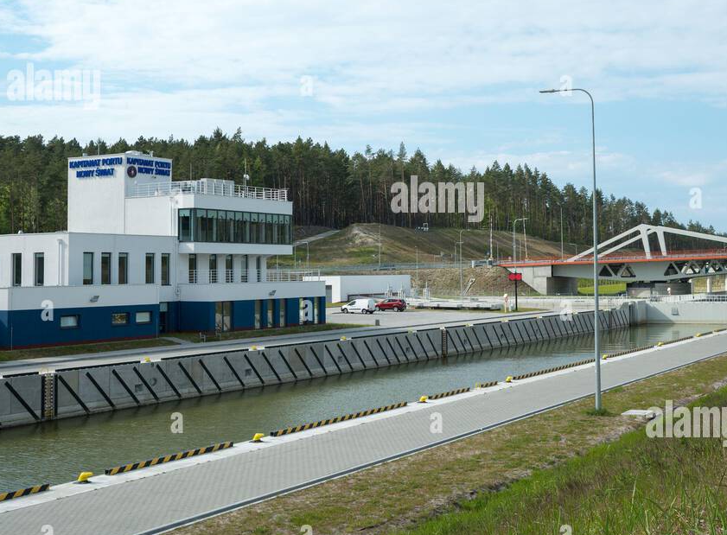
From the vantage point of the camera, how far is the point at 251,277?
5824 centimetres

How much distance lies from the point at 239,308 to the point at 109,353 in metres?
12.6

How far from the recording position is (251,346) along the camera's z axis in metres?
47.6

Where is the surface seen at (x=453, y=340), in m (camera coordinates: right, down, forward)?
(6.30, 5.07, 55.65)

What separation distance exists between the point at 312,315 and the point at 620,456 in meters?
43.0

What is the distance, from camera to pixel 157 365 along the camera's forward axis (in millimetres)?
35838

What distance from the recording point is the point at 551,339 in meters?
67.5

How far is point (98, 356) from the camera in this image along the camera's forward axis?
40.8 m

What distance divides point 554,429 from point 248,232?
3807cm

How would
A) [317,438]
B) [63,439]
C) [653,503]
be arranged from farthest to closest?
[63,439]
[317,438]
[653,503]

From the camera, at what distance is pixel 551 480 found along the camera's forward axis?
658 inches

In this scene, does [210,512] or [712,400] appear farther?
[712,400]

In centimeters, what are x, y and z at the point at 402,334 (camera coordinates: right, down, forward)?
(255, 434, 5171)

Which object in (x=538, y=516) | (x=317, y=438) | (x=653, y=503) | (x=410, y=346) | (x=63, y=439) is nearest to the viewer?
(x=653, y=503)

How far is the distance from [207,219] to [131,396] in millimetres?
21372

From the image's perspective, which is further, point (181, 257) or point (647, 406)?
point (181, 257)

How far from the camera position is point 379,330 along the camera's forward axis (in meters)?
57.4

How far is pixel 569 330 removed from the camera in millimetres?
71142

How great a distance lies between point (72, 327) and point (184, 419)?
49.3 feet

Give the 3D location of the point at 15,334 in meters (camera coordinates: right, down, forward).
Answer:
(-17.09, 3.26, 41.47)

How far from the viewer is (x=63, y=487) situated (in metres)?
17.3

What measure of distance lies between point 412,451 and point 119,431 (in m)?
13.6

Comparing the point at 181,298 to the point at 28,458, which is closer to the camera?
the point at 28,458
